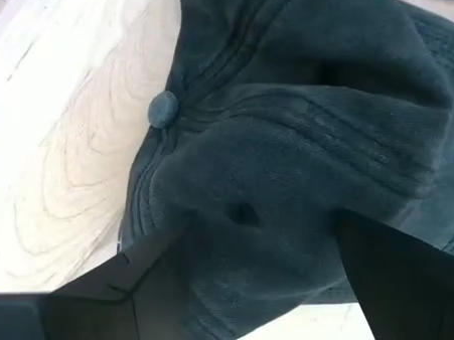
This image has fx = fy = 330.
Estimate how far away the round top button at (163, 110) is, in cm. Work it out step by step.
True size ≈ 1.7 cm
Edge pixels: (163, 92), (163, 128)
Size in pixels = 128 − 92 = 36 px
Distance = focal length × true size / size in pixels = 330 × 1.7 / 36 = 15.6 cm
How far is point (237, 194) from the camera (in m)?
0.116
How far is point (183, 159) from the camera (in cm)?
12.2
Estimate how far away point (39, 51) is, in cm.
15.7
